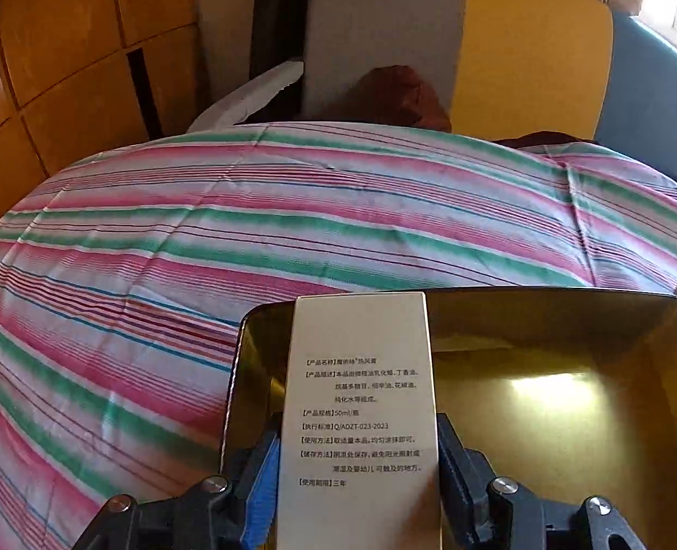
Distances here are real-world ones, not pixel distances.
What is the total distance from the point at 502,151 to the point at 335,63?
0.592m

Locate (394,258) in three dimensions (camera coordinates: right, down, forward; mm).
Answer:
(38, -12, 227)

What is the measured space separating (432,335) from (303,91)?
82.4 cm

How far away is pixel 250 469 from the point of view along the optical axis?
0.248 ft

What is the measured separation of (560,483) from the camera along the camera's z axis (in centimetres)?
12.0

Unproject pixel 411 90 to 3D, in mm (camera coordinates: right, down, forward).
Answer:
(153, -419, 654)

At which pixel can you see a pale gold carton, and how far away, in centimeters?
[361,431], 9.2 centimeters

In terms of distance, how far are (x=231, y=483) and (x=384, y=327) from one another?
0.234 feet

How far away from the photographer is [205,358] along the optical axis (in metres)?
0.183

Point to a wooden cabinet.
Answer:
[40, 77]

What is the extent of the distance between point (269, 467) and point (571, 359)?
187mm

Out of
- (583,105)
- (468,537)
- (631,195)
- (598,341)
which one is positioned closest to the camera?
(468,537)

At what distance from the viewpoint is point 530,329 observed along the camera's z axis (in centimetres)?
16.2

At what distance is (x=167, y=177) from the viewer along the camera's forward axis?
33.2cm

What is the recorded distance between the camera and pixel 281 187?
0.292 metres

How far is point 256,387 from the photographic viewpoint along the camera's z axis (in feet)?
0.452

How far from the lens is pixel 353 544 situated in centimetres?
7.0

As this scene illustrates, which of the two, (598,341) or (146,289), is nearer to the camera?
(598,341)

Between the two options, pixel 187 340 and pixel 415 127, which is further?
pixel 415 127

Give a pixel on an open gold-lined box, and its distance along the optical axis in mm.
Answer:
(638,403), 141 mm
